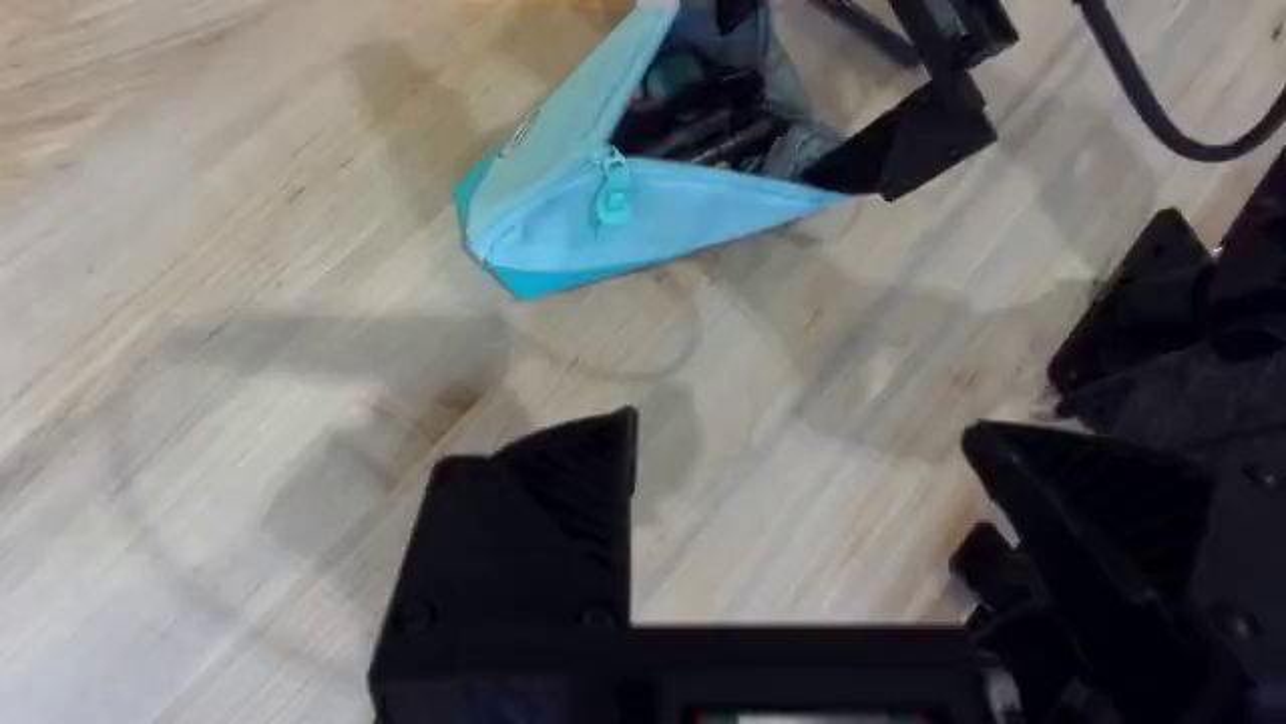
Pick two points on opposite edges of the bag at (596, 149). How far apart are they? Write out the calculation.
Real span ≈ 22.3 cm
Opposite edges: (456, 194), (801, 84)
Apparent span = √((801 - 456)² + (194 - 84)²) = 362 px
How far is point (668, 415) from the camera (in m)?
0.454
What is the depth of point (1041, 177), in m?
0.585
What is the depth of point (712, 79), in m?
0.435
